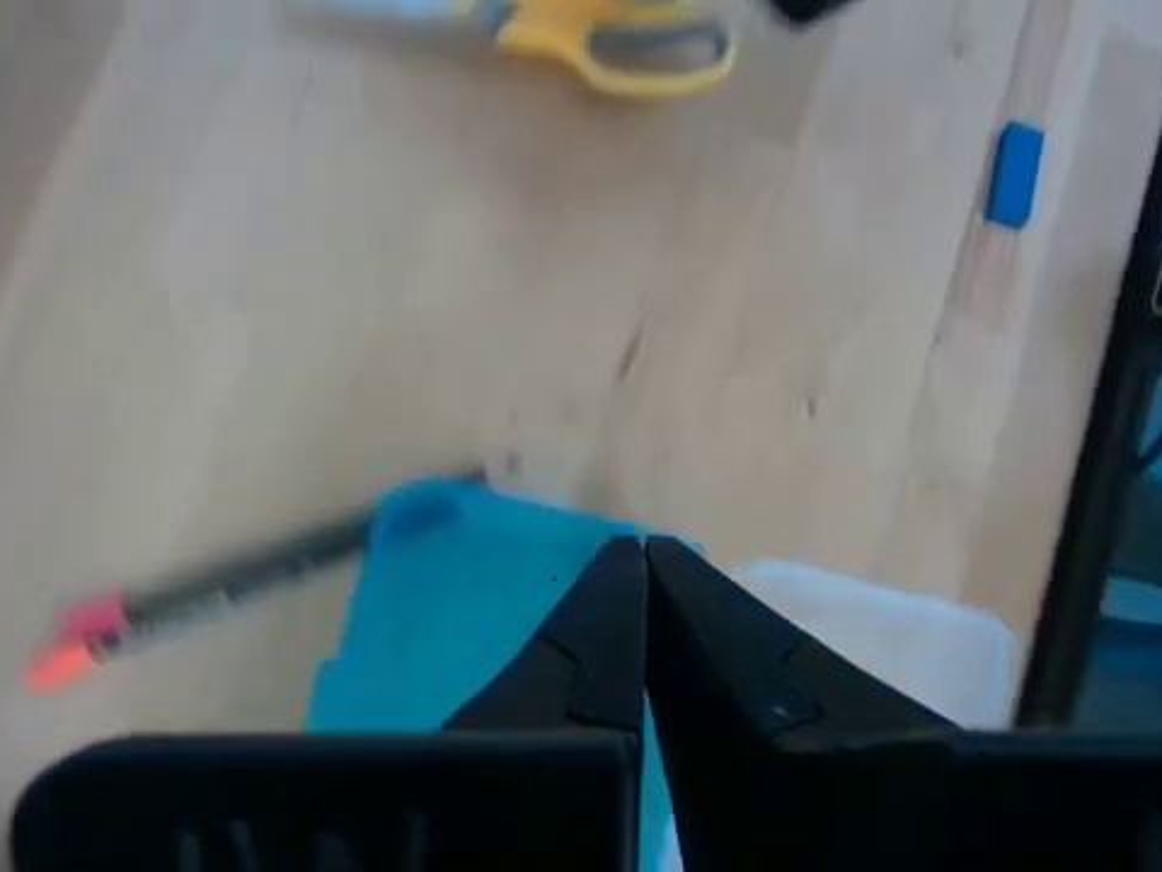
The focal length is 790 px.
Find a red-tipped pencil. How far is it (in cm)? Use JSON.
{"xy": [219, 594], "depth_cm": 30.1}
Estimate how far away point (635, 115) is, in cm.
34.8
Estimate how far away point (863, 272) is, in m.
0.37
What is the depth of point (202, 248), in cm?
30.8
